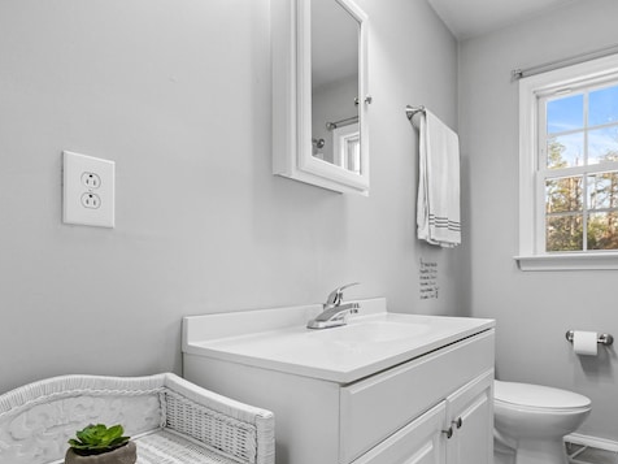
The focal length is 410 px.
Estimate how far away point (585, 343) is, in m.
2.152
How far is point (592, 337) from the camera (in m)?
2.146
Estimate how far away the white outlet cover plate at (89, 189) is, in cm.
82.0
